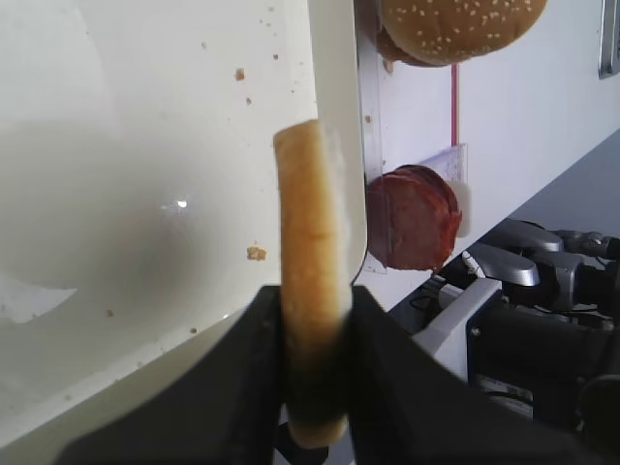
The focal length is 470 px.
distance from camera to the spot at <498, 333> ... 43 cm
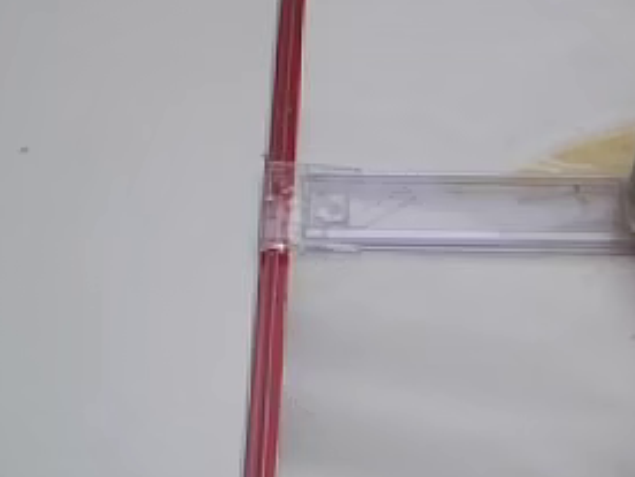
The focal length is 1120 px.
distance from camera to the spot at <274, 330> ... 39 cm
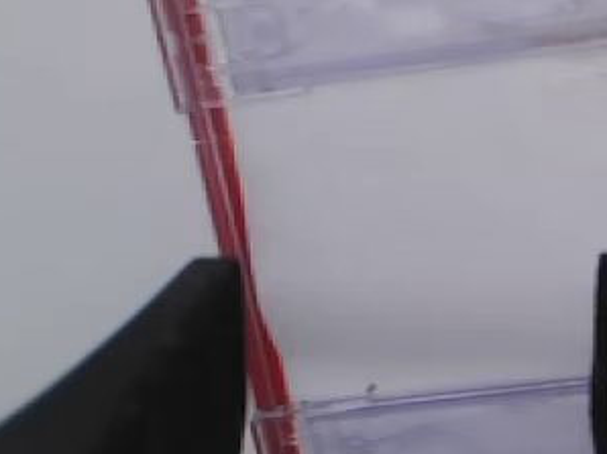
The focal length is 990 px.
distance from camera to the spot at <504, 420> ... 31 cm
